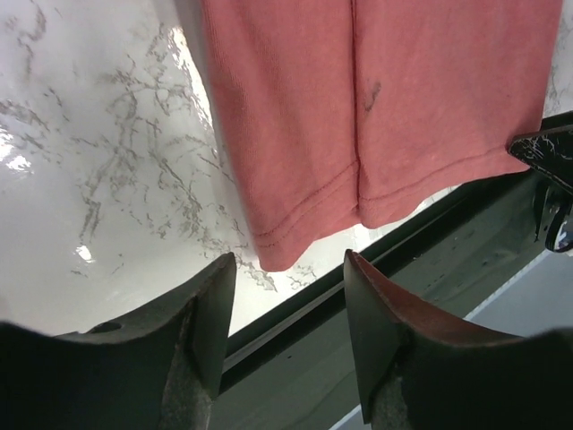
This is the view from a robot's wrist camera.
From the camera, how far is the surface at (51, 34)? ~4.2in.
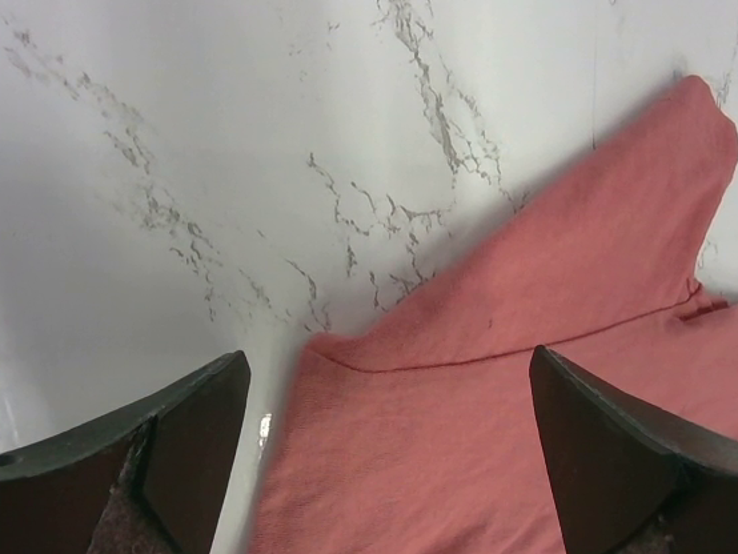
From the camera, how far is the surface at (528, 151)? ~8.0in.
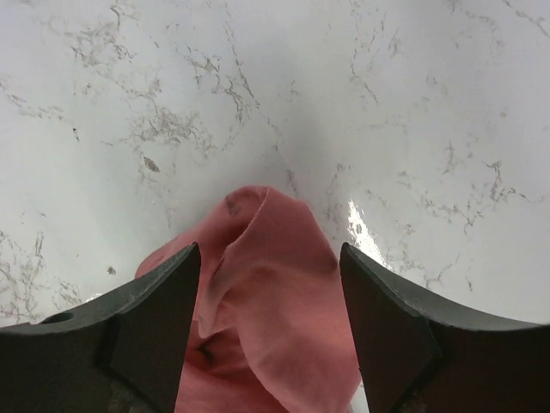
From the camera, how far is the surface at (138, 77)? ~8.4in.
